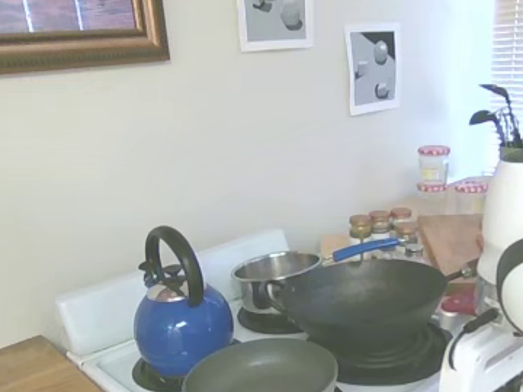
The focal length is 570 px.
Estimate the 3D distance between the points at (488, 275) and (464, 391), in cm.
12.1
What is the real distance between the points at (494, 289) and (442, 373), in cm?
10.2
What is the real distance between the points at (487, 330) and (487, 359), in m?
0.030
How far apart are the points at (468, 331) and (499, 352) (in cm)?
5.8
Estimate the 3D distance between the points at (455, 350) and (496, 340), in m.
0.047
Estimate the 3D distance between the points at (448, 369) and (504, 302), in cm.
14.2
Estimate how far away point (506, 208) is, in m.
0.535
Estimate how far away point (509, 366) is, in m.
0.616
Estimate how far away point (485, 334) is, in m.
0.581
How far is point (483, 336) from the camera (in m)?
0.579
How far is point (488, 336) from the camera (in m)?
0.579
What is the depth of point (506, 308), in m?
0.468
